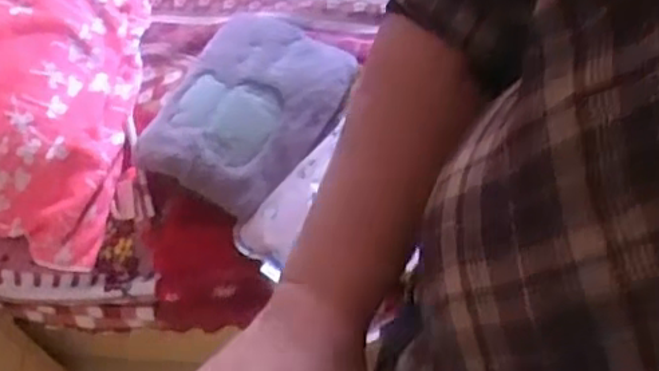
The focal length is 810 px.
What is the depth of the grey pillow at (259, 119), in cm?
94.8
